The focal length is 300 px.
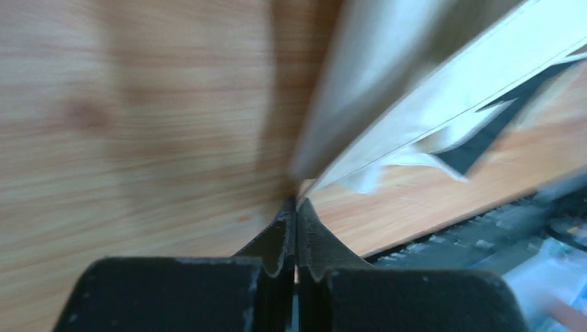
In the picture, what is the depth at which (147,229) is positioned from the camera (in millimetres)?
125

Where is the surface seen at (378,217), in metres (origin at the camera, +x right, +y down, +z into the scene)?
(0.051, 0.031, 0.192)

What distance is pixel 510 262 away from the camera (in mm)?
338

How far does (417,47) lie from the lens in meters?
0.12

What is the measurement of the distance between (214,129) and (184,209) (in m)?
0.04

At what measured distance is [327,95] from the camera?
0.13 m

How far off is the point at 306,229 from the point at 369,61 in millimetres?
73

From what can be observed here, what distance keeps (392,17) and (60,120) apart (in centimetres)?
12.3

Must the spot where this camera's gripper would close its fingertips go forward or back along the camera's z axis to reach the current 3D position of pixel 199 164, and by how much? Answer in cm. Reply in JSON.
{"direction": "back", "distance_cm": 2.6}

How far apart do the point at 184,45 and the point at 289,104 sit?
0.05 metres

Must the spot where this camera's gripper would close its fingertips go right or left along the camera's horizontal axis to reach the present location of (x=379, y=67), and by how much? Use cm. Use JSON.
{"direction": "right", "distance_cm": 3.5}

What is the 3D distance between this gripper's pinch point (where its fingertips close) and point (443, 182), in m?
0.12

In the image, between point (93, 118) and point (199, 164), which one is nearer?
point (93, 118)

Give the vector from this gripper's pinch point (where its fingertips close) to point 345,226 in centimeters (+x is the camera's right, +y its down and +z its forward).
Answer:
(2.9, 1.7, 3.2)

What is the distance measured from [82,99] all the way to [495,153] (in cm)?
25.4

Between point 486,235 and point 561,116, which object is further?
point 486,235

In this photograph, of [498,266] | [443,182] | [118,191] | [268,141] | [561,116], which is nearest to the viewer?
[118,191]

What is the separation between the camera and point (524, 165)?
0.25 m

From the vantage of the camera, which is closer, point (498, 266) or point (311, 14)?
point (311, 14)

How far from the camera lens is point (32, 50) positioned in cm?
8.6

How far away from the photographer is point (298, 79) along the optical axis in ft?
0.42

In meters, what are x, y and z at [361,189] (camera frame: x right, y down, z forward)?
(0.034, 0.011, 0.164)

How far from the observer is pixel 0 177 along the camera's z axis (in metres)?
0.10

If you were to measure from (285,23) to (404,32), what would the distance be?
0.05 metres

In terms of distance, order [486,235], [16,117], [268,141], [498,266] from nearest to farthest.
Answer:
[16,117]
[268,141]
[486,235]
[498,266]

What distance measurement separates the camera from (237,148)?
0.419 feet

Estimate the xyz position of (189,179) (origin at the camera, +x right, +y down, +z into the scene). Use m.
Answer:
(-0.046, 0.004, 0.124)
